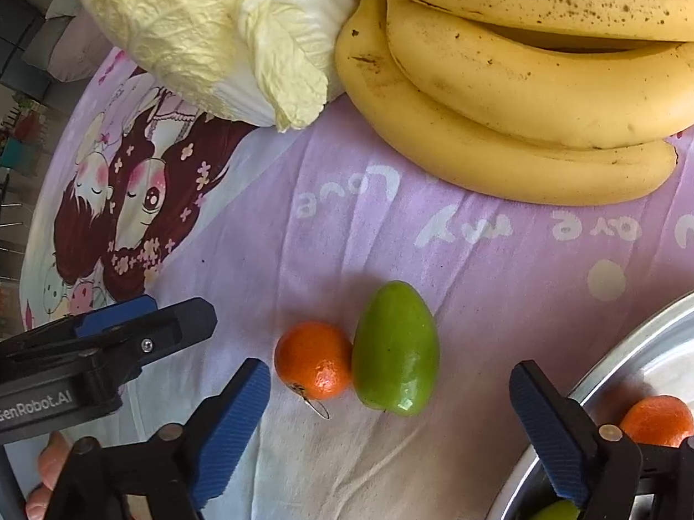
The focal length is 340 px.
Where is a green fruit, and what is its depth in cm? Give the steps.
Location: (397, 340)
Edges: (384, 410), (409, 285)
Apparent size = √((409 - 384)² + (410 - 285)²) = 127 px
Actual size ≈ 5.3 cm
Depth = focal length × actual size / apparent size = 340 × 5.3 / 127 = 14.2 cm
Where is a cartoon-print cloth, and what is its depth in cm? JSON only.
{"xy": [363, 500], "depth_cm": 14.8}
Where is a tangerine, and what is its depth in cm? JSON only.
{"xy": [311, 358], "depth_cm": 13.7}
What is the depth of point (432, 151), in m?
0.141
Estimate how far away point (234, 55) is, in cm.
9.8
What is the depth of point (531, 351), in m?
0.138
